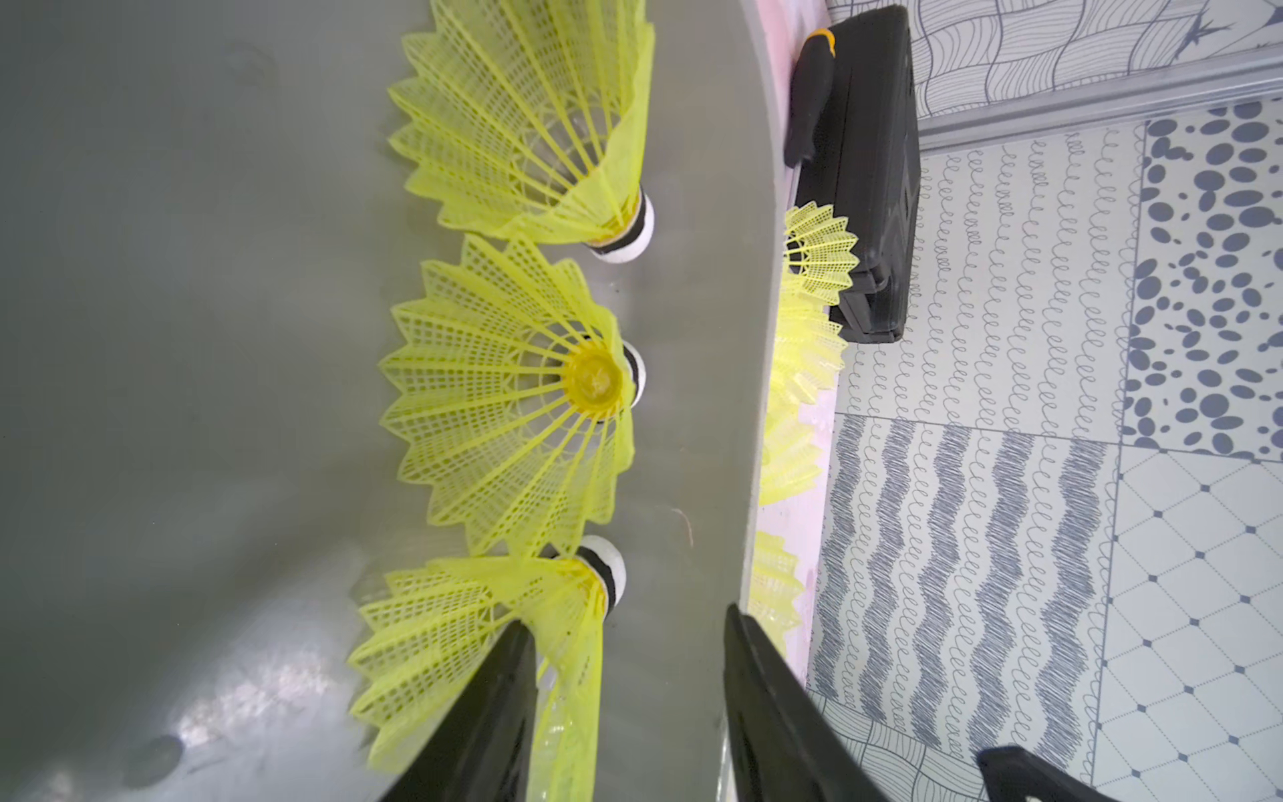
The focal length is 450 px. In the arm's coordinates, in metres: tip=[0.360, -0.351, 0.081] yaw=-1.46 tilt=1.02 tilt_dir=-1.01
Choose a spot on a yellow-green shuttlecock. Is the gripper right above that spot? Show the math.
Yellow-green shuttlecock: at (822, 260)
Going straight down, the gripper lands at: (481, 578)
Gap right in the image ≈ 0.204 m
Gap up in the image ≈ 0.106 m
Image right, in the arm's axes = (cos(yaw), sin(yaw)) = (cos(-1.46), sin(-1.46)) = (0.111, -0.994)
Image up, in the arm's axes = (-sin(yaw), cos(yaw)) = (0.994, 0.111)
Move = gap right · image right + gap up · image up = 0.204 · (0.111, -0.994) + 0.106 · (0.994, 0.111) = (0.128, -0.191) m
Target = tip + move = (0.360, -0.351) + (0.128, -0.191) = (0.488, -0.542) m
Length of the move = √(0.128² + (-0.191)²) = 0.230 m
Lined up (within 0.02 m)? 0.230 ≥ 0.02, so no
